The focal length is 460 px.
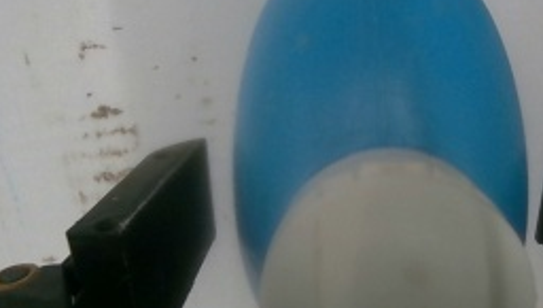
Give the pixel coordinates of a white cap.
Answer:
(399,281)

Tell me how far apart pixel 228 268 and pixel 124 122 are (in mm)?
98

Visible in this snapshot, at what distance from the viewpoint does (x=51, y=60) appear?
0.830ft

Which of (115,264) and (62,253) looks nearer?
(115,264)

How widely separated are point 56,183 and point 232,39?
127 mm

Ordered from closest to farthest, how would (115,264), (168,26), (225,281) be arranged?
(115,264), (168,26), (225,281)

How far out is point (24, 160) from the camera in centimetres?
26.9

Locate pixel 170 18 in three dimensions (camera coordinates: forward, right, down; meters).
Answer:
(0.238, -0.049, -0.068)

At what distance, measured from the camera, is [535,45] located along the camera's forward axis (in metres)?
0.213

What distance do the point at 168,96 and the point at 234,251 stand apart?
9.1cm

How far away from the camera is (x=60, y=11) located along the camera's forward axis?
0.807 feet

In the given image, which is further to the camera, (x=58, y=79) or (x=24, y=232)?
(x=24, y=232)

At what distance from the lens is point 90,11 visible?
0.244 metres

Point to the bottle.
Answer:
(380, 111)

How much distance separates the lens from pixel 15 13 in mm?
250

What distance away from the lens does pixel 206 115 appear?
0.246 meters

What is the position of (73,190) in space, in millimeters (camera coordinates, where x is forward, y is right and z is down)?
(268, -107, 20)

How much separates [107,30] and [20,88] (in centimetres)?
5.8

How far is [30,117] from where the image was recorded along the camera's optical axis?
0.262m
